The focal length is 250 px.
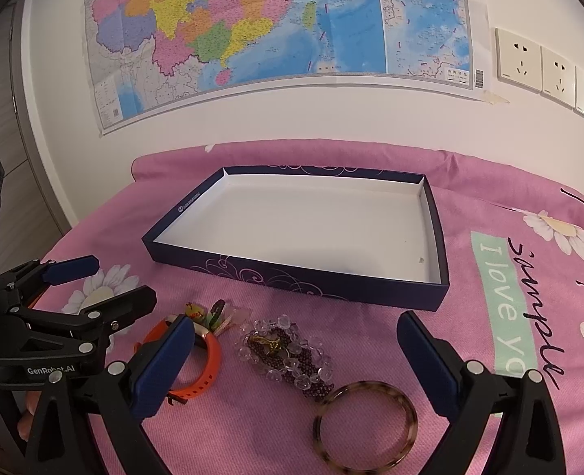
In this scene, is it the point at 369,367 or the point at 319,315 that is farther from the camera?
the point at 319,315

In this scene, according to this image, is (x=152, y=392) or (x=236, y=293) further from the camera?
(x=236, y=293)

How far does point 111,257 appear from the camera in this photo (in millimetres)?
279

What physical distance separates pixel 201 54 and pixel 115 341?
0.473 meters

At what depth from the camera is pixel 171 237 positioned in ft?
0.926

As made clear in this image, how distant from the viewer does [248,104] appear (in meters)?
0.398

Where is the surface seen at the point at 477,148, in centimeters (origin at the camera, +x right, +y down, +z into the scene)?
(29.3, -14.5, 29.7)

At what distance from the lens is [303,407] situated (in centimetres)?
12.8

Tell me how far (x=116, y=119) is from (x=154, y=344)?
28.70 inches

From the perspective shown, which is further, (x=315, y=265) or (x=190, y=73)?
(x=190, y=73)

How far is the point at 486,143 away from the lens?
0.285 metres

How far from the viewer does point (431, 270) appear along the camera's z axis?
195mm

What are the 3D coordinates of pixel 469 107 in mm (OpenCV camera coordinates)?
(265, -199, 268)

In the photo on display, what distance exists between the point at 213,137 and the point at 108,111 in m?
0.405

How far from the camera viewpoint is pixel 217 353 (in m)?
0.151

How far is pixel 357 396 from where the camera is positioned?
0.422 feet

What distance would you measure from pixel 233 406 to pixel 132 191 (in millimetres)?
508

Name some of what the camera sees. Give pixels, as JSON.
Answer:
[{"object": "tortoiseshell bangle", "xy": [364, 427]}, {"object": "map", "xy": [277, 26]}, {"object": "orange watch band", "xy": [200, 362]}]
